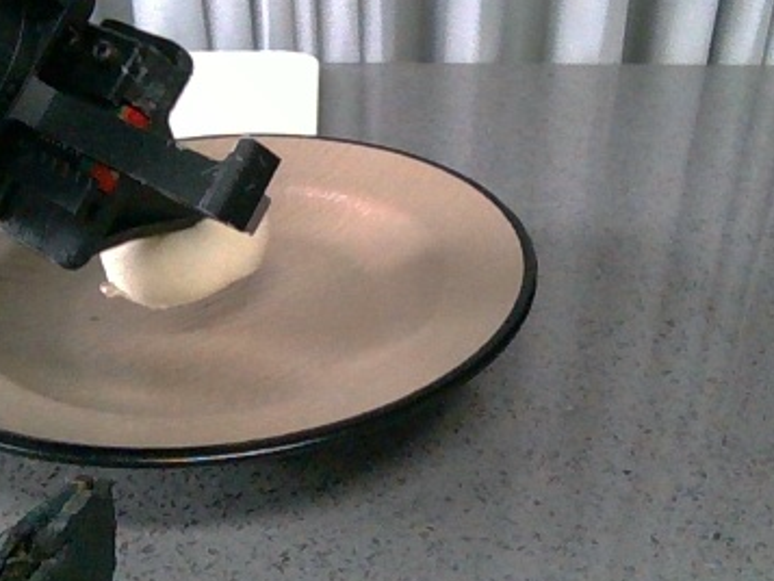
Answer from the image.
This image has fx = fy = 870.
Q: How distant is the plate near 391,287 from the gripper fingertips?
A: About 22.8 cm
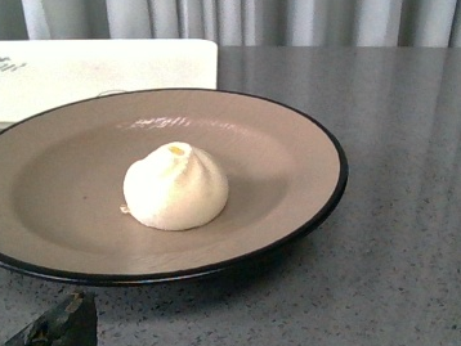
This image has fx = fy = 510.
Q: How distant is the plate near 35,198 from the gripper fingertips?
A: About 24.5 cm
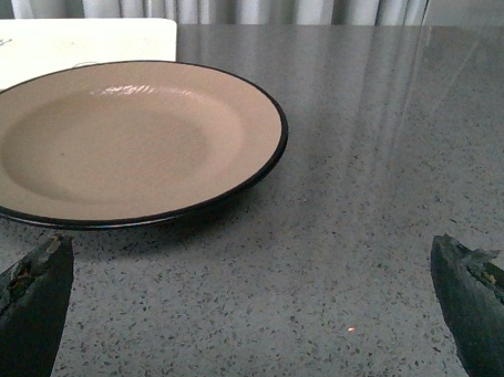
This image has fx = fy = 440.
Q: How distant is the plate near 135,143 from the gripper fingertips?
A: About 24.9 cm
